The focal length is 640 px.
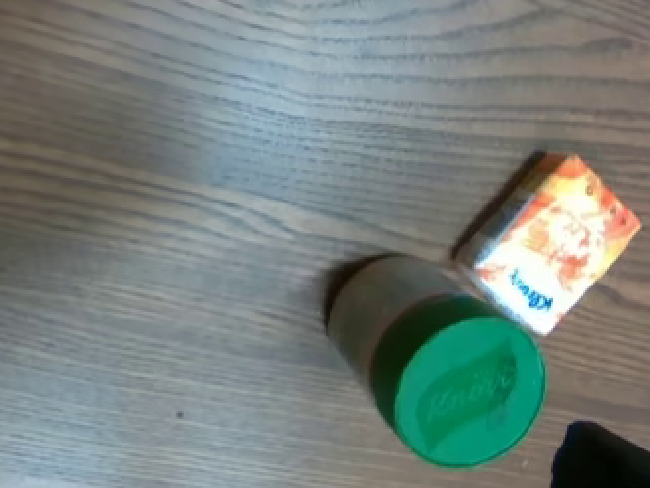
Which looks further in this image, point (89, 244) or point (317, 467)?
point (317, 467)

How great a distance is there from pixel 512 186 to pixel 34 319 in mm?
244

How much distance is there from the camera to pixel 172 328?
0.306 meters

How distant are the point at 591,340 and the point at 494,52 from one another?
0.174 m

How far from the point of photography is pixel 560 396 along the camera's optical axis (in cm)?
38.6

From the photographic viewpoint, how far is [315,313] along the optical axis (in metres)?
0.326

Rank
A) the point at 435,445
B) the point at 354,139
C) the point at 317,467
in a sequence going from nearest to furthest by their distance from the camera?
the point at 435,445, the point at 354,139, the point at 317,467

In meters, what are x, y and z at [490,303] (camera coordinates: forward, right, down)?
(0.353, 0.086, 0.031)

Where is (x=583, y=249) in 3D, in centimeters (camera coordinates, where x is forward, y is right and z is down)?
(32.3, 12.3, 0.2)

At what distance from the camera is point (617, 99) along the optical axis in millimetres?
344

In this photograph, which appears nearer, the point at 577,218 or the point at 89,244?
the point at 89,244

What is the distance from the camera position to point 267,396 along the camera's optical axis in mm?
331

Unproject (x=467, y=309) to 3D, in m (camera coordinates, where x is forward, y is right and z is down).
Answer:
(0.260, 0.055, 0.025)

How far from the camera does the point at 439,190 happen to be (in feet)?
1.076

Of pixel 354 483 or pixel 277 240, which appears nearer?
pixel 277 240

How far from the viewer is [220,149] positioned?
29.0 centimetres

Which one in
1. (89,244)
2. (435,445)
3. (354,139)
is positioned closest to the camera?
(435,445)

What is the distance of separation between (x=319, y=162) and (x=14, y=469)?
0.689 feet

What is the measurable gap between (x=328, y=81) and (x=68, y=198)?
13.0 centimetres

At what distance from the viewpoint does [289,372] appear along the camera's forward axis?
331 millimetres

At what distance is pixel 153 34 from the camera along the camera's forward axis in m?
0.268

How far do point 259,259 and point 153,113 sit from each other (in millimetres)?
86

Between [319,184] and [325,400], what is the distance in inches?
4.52
